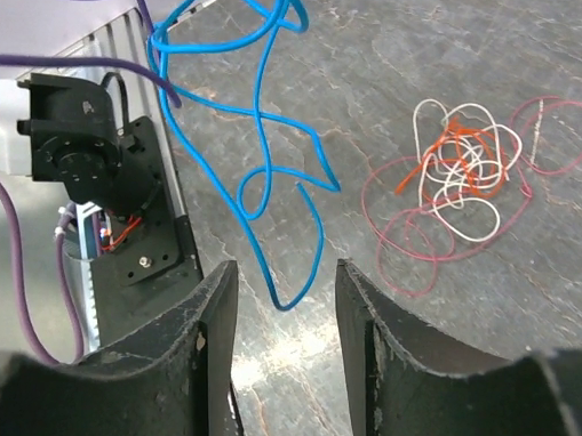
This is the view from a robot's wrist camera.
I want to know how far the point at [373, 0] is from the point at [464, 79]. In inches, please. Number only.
5.9
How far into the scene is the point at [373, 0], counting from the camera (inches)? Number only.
18.9
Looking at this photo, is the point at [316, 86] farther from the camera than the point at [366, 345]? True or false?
true
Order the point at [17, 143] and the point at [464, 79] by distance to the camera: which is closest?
point at [17, 143]
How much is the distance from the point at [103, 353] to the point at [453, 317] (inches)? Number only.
11.7
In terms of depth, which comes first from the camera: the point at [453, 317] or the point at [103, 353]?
point at [103, 353]
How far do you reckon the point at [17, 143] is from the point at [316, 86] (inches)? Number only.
10.9
